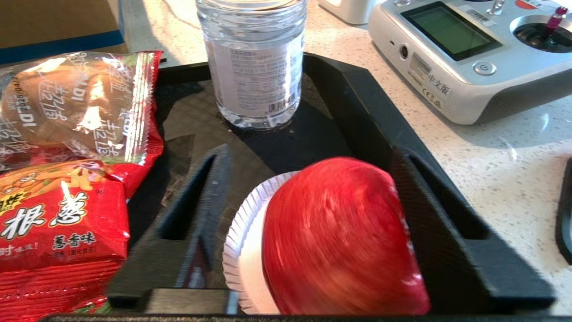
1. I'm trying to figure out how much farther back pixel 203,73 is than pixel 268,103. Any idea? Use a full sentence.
Relative to pixel 268,103, pixel 203,73 is further back by 2.1 inches.
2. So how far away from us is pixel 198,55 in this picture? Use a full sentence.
The distance from the camera to pixel 198,55 is 12.1 inches.
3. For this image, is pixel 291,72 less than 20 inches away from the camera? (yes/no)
yes
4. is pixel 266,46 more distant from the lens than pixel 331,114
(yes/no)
no
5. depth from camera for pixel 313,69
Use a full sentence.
Pixel 313,69 appears at a camera distance of 10.9 inches.
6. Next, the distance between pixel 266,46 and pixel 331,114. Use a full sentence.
A string stretched from pixel 266,46 to pixel 331,114 would measure 4.0 inches.
